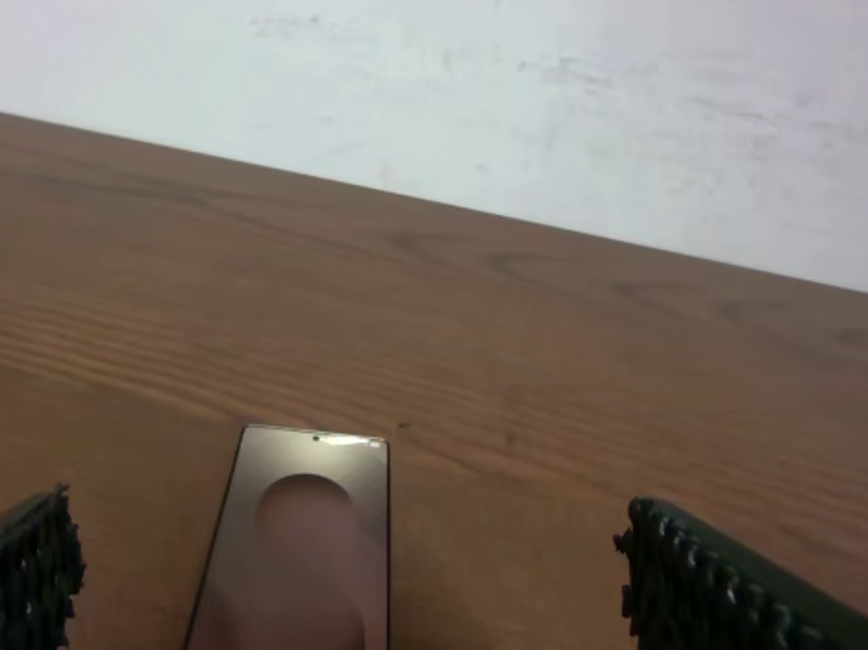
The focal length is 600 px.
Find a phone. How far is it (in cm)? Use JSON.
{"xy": [295, 591], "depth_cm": 25.0}
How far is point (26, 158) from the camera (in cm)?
53.8
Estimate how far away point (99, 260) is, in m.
0.425
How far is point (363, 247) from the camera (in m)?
0.506
